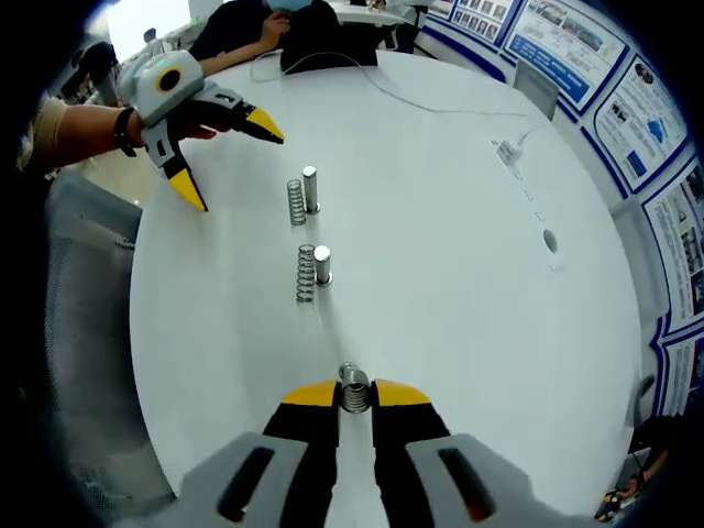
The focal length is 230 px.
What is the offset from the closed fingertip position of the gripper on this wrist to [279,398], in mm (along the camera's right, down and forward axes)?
(-70, 48, 46)

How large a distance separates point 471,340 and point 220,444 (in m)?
0.270

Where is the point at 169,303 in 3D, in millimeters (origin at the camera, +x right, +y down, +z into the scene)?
(-193, 33, 183)

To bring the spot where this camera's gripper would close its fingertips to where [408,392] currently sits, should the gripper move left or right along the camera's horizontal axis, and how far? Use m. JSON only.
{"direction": "right", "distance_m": 0.018}

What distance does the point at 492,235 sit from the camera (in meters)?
0.256

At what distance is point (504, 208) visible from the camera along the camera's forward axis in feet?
0.909

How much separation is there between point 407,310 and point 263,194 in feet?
0.645

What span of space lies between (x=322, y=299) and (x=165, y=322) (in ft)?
0.561

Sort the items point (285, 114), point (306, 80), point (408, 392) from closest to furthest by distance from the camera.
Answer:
point (408, 392)
point (285, 114)
point (306, 80)

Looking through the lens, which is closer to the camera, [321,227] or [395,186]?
[321,227]

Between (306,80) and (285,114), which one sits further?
(306,80)

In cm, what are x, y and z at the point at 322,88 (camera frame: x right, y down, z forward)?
(-6.2, -33.8, 32.8)

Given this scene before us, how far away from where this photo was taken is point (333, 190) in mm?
246

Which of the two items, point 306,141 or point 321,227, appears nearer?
point 321,227

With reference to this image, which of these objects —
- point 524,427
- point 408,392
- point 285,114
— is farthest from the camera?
point 285,114

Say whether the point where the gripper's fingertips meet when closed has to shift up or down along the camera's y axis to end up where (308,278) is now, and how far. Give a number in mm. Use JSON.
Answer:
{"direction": "up", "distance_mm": 55}

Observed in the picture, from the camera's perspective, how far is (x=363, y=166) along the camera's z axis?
0.264m

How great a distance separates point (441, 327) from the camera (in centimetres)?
21.0

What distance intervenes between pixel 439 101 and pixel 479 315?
41.9 cm

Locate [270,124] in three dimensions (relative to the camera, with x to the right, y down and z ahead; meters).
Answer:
(-0.082, -0.140, 0.179)

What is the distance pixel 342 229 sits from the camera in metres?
0.231

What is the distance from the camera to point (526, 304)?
0.231 m

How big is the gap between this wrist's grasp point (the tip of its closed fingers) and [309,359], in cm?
7.7

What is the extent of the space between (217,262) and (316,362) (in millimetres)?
138

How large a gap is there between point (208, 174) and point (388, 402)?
1.026 ft

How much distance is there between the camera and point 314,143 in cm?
27.0

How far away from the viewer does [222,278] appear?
0.199 metres
